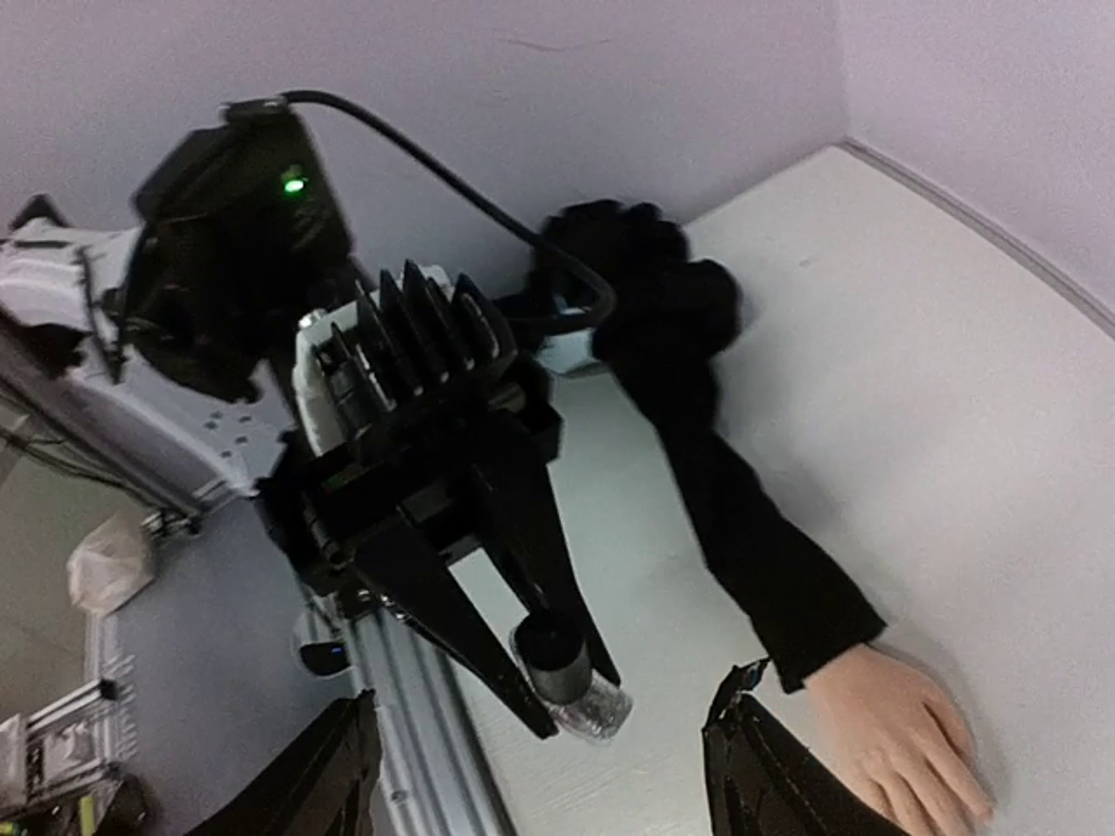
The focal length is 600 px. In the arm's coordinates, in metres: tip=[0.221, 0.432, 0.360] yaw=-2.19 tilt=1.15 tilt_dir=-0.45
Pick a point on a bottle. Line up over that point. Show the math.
Bottle: at (579, 697)
Spot straight below the gripper: (725, 778)
Gap right in the picture ~ -0.011 m
Gap up in the picture ~ 0.013 m
Picture right, in the arm's axes = (cos(yaw), sin(yaw)) = (cos(-2.19), sin(-2.19)) = (-0.580, -0.814)
Picture up, in the arm's axes = (-sin(yaw), cos(yaw)) = (0.814, -0.580)
Move = gap right * picture right + gap up * picture up = -0.011 * (-0.580, -0.814) + 0.013 * (0.814, -0.580) = (0.017, 0.001) m
Target = tip + move = (0.221, 0.432) + (0.017, 0.001) = (0.238, 0.433) m
Length of the move = sqrt(0.017**2 + 0.001**2) = 0.017 m
Lined up already (within 0.02 m)? 0.017 < 0.02, so yes
